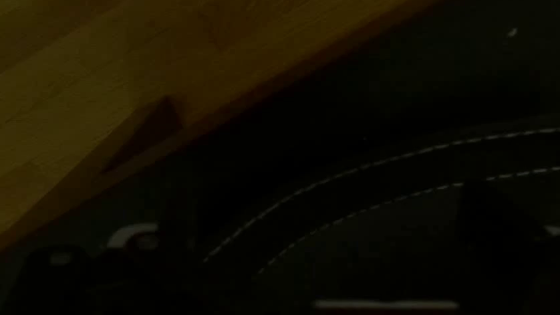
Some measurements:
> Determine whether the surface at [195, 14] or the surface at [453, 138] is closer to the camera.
The surface at [453, 138]
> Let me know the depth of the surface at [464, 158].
0.171 m
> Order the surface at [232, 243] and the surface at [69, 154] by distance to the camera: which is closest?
The surface at [232, 243]
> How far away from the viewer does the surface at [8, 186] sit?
0.650 m
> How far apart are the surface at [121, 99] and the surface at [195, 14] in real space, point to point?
0.149 m
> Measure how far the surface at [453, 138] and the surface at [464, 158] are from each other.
0.008 m
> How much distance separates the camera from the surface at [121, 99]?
0.639 m
